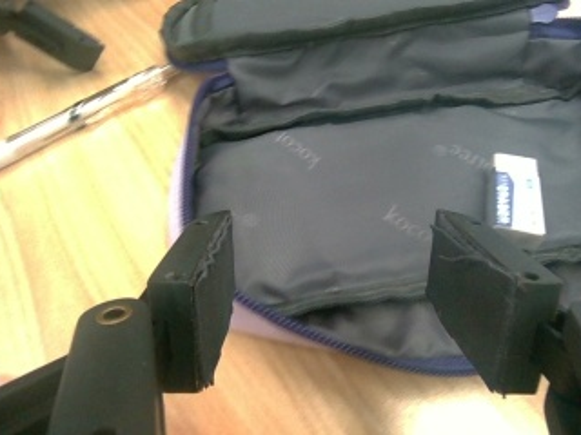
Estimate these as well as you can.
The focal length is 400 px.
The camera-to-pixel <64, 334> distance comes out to 15.1 cm.
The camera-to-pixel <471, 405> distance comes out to 13.1 cm.
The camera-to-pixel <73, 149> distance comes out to 20.3 cm.
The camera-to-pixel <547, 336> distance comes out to 6.7 cm.
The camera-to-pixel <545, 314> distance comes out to 6.8 cm.
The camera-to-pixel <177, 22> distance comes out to 22.4 cm.
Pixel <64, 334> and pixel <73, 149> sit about 9.8 cm from each other.
